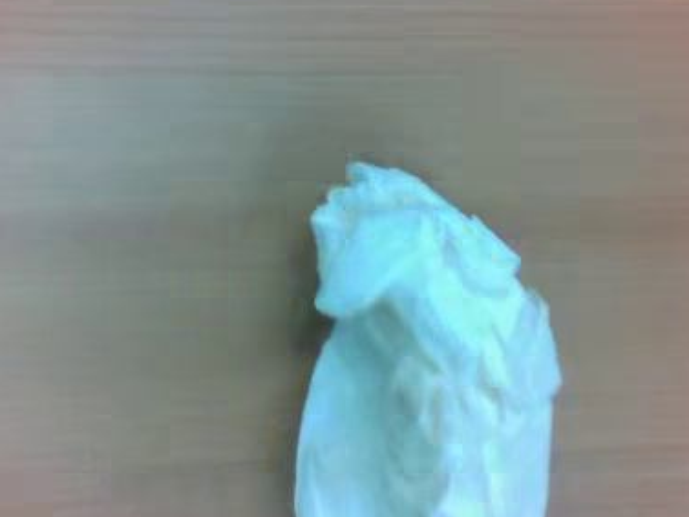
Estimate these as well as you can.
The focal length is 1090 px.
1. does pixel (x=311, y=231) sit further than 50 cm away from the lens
No.
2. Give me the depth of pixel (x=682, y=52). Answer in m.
0.242 m.
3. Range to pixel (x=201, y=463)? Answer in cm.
23.3 cm.
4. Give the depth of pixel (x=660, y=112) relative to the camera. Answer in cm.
24.2 cm.
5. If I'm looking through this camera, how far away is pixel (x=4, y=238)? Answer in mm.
225 mm.
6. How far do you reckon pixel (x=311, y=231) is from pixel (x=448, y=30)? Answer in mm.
53 mm.
